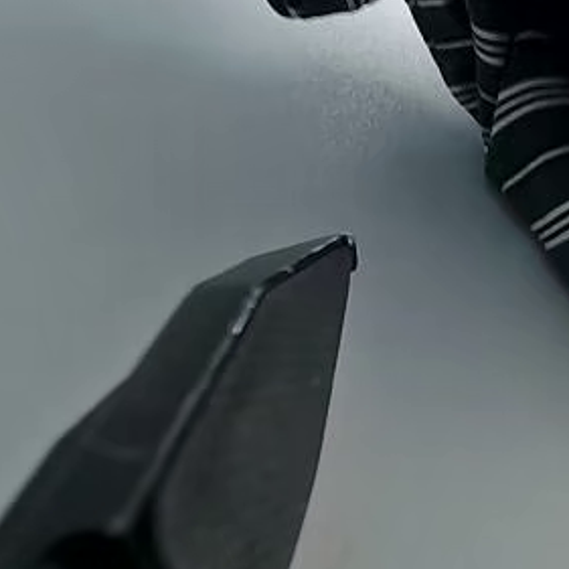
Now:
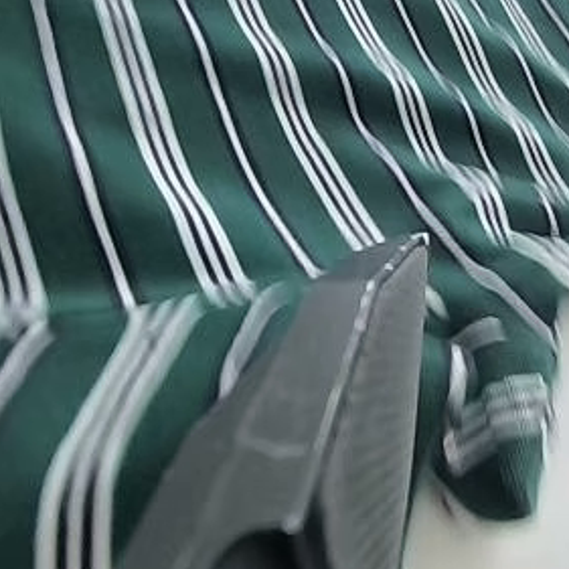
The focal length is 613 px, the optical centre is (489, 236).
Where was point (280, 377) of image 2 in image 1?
on the gripper
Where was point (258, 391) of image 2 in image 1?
on the gripper
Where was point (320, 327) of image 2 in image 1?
on the gripper
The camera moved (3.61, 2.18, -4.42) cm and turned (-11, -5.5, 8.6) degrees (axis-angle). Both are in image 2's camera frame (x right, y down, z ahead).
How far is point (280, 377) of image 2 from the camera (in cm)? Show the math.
Match in image 1: it moves with the camera, so can't triangulate
Estimated depth ≈ 6.3 cm
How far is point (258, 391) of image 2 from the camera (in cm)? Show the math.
Match in image 1: it moves with the camera, so can't triangulate
Estimated depth ≈ 6.2 cm
